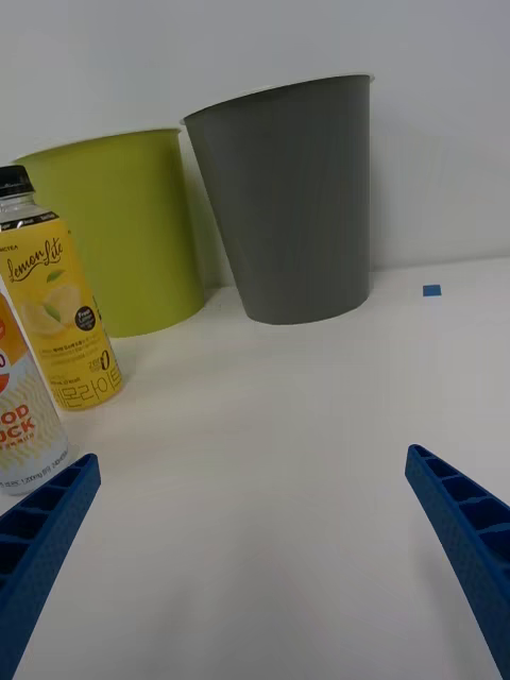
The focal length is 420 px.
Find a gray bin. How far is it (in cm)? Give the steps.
Position in the image: (289, 192)
Edges: (275, 89), (323, 317)
Size in the image = √((323 − 275)² + (317 − 89)²) = 233 px
Real size ≈ 22.5 cm
Distance from the camera = focal length × real size / size in the image = 420 × 22.5 / 233 = 40.6 cm
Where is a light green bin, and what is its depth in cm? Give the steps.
Position in the image: (128, 216)
Edges: (97, 139), (128, 334)
Size in the image = √((128 − 97)² + (334 − 139)²) = 197 px
Real size ≈ 22.6 cm
Distance from the camera = focal length × real size / size in the image = 420 × 22.6 / 197 = 48.2 cm
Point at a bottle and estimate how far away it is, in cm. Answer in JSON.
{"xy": [39, 266], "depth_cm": 32.5}
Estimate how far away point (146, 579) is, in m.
0.20
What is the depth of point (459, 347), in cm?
34.9
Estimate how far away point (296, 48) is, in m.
0.49
